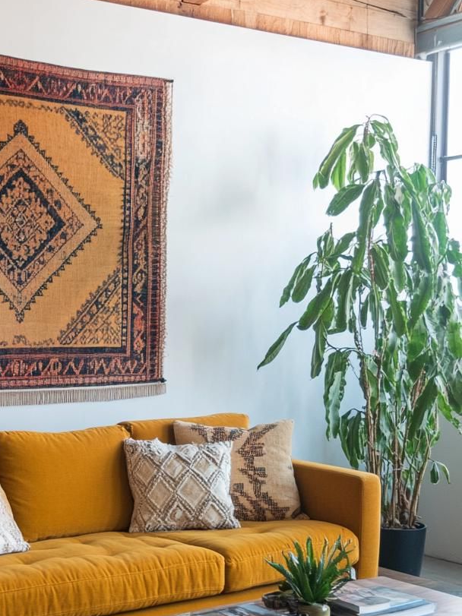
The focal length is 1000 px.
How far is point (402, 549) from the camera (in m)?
4.730
